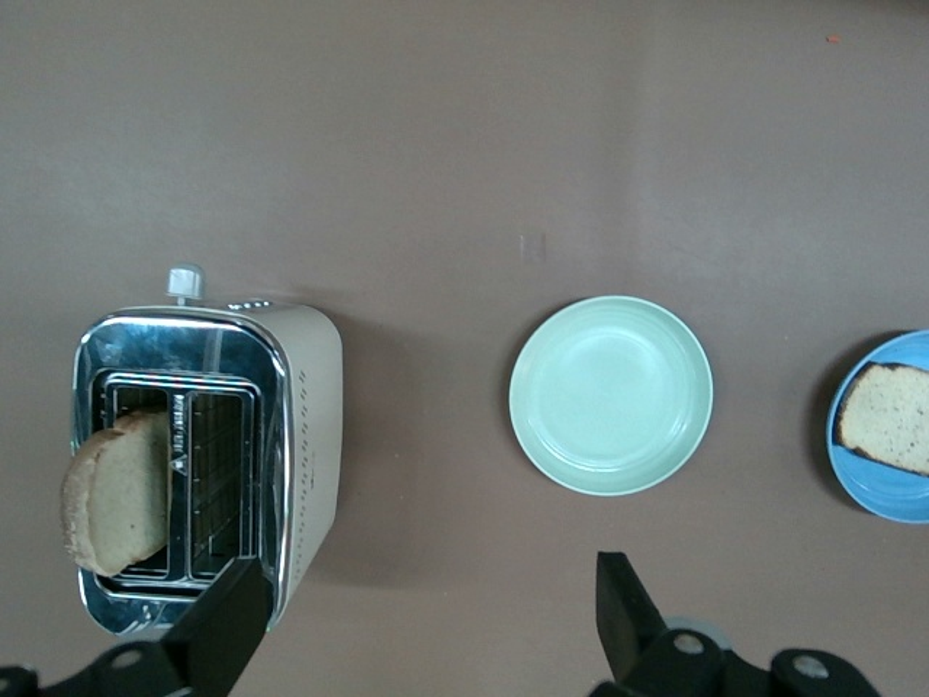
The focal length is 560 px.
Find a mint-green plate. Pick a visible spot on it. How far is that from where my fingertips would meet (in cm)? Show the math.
Where the fingertips would meet: pixel (433, 567), depth: about 16.4 cm
Mint-green plate: pixel (611, 385), depth: about 56.3 cm
Ahead = object depth - fingertip depth = 56.3 - 16.4 = 39.9 cm
Right of the fingertips: about 15.3 cm
Down from the fingertips: about -3.2 cm
Straight-line distance = sqrt(ahead^2 + right^2 + down^2) = sqrt(39.9^2 + 15.3^2 + (-3.2)^2) = 42.9 cm
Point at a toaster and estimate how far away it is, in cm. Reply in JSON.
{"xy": [243, 376], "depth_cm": 38.2}
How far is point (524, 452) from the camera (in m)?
0.580
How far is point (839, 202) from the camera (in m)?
0.549
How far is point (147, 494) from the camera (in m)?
0.399
